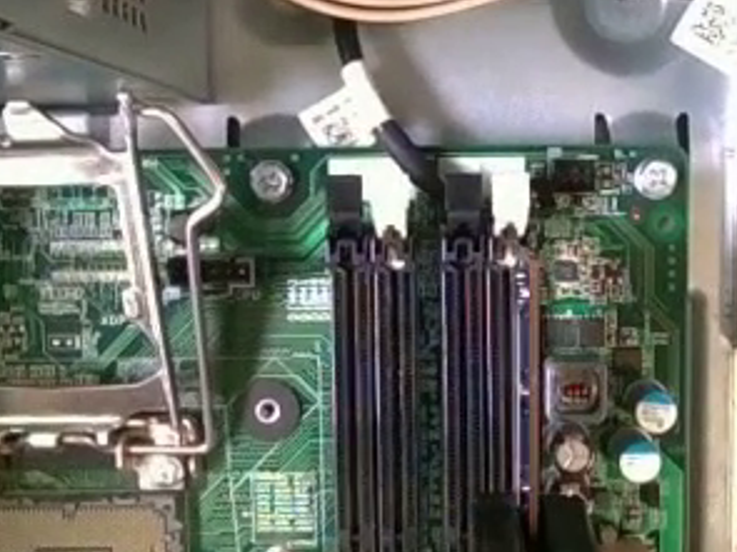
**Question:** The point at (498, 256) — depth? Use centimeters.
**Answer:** Relative to the camera, the point at (498, 256) sits at a depth of 17.7 cm.

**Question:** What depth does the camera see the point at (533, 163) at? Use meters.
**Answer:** The camera sees the point at (533, 163) at a depth of 0.185 m.

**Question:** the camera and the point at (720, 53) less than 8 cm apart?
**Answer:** No.

